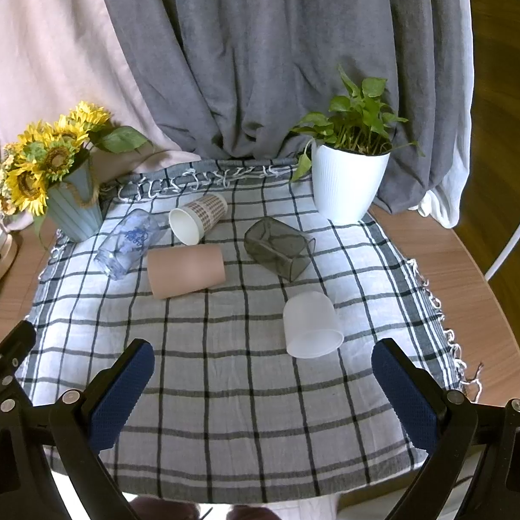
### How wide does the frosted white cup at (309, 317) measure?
6.4 centimetres

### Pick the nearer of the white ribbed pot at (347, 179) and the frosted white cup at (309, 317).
The frosted white cup

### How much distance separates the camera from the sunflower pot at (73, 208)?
41.4 centimetres

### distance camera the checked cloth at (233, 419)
26.9 centimetres

